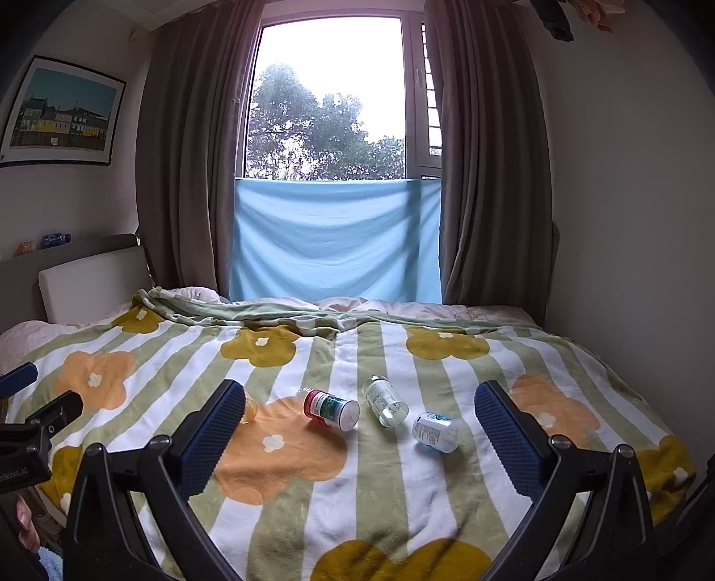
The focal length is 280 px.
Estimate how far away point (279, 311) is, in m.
0.945
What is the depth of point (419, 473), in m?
0.378
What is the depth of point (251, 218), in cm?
128.0
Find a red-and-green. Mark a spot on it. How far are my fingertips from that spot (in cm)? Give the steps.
Where the fingertips would meet: pixel (360, 380), depth ≈ 12.9 cm
Red-and-green: pixel (332, 408), depth ≈ 47.1 cm
Forward = object depth − fingertip depth = 47.1 − 12.9 = 34.2 cm
Right of the fingertips ≈ -4.8 cm
Down from the fingertips ≈ 15.0 cm
Total distance = √(forward² + right² + down²) = √(34.2² + (-4.8)² + 15.0²) = 37.7 cm
